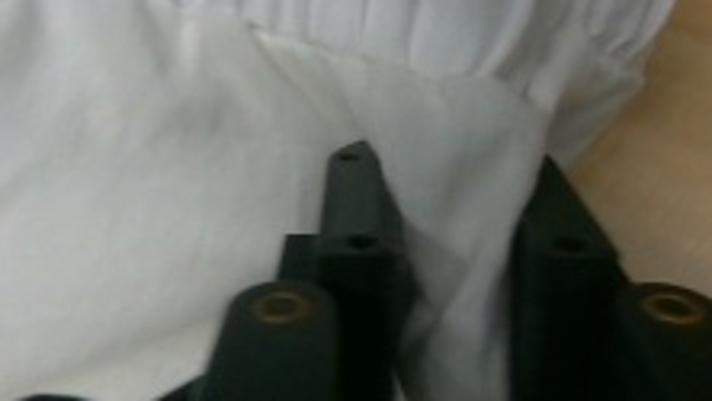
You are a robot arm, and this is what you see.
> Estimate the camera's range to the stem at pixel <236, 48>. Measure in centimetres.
I don't see the stem anywhere in the frame.
